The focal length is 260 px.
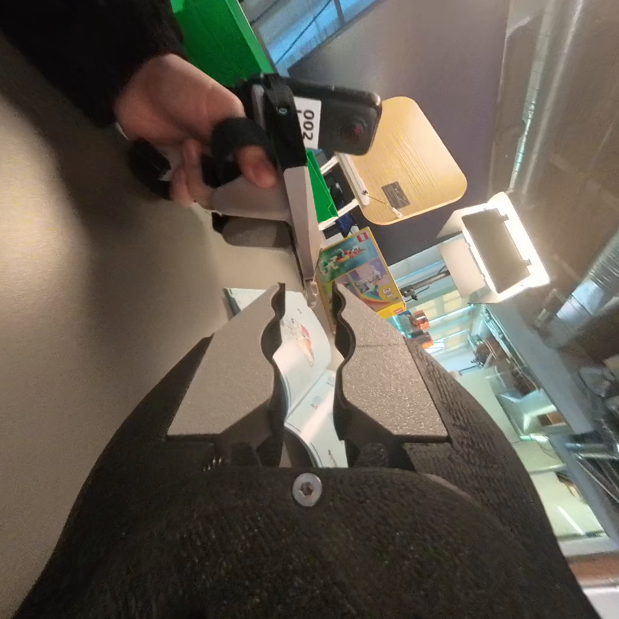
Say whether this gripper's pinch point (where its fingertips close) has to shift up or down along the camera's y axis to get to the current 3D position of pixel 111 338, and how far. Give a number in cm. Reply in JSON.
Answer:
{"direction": "down", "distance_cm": 2.7}

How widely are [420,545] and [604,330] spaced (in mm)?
5107

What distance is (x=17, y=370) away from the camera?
9.1 cm

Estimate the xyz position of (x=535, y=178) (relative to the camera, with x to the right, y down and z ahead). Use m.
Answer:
(2.579, -1.495, 2.962)

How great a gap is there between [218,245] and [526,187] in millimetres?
4061

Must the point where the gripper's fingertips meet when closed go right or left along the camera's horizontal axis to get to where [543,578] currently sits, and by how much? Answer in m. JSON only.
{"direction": "right", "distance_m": 0.039}

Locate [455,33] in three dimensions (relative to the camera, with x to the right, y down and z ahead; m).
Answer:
(0.667, -1.263, 1.187)

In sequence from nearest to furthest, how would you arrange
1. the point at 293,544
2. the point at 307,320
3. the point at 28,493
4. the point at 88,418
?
1. the point at 293,544
2. the point at 28,493
3. the point at 88,418
4. the point at 307,320

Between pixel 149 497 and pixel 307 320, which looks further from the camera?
pixel 307 320

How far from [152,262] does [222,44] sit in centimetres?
29.1

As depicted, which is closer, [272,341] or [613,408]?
[272,341]

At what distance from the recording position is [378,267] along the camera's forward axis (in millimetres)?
501

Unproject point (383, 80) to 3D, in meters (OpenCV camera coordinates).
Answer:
(0.367, -1.133, 1.283)

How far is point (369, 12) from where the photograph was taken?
108.9 centimetres

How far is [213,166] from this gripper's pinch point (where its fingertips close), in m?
0.10

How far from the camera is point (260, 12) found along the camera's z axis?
2022 mm

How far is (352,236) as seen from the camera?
0.55 m

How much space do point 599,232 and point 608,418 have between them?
250.4 cm

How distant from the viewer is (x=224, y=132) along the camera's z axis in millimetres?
150

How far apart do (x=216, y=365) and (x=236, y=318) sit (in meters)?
0.03

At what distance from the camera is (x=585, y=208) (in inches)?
113.42

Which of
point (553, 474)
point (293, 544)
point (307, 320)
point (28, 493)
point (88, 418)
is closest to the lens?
point (293, 544)

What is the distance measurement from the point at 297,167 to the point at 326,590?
16.5 cm

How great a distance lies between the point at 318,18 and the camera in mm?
2144

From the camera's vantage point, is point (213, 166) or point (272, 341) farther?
point (213, 166)

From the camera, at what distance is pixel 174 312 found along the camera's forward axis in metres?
0.17

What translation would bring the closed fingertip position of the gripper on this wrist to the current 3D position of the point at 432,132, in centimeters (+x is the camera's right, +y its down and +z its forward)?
(29.6, -41.1, 47.1)
